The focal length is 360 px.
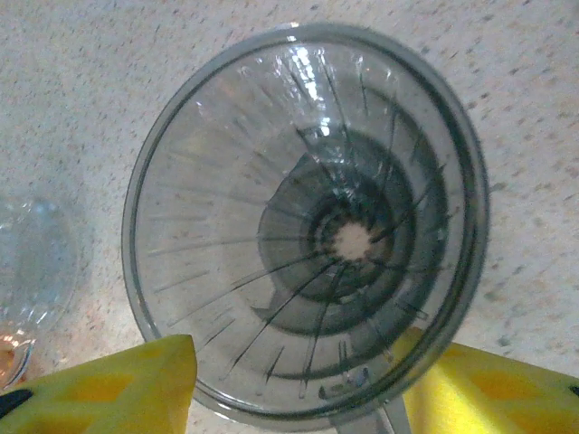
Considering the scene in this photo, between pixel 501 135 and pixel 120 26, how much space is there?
27.9 cm

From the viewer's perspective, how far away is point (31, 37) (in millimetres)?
330

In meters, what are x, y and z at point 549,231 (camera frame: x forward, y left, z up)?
(0.134, -0.099, -0.004)

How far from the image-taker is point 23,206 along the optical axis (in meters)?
0.287

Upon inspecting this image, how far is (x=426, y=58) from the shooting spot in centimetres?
16.6

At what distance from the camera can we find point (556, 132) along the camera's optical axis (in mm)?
139

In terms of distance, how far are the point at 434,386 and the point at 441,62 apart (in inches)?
5.78

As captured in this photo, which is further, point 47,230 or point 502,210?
point 47,230

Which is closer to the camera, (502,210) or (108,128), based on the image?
(502,210)

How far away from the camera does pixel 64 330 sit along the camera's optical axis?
0.790ft

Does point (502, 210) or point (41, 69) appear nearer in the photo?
point (502, 210)

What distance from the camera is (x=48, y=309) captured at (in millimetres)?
251

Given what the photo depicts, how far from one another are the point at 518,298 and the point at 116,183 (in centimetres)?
24.2

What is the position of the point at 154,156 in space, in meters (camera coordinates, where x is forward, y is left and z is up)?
(0.105, 0.041, 0.019)

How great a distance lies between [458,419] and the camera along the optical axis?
0.201ft

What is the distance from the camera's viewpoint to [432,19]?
16.8 centimetres

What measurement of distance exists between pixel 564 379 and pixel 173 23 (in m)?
0.282
